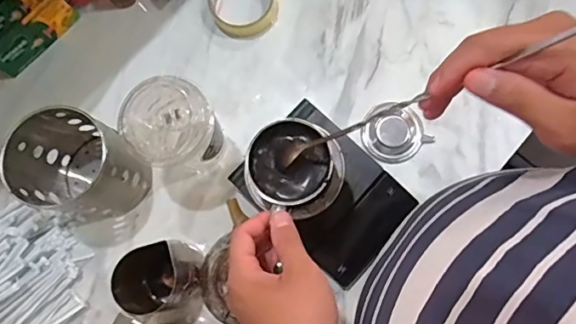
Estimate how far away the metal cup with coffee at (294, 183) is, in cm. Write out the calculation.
Endpoints: (296, 118), (296, 222)
Physical span ≈ 9.4 cm
Span in pixels = 222 - 118 = 104 px
Focal length ≈ 490 px
Distance = focal length × physical span / span in pixels = 490 × 9.4 / 104 = 44.3 cm
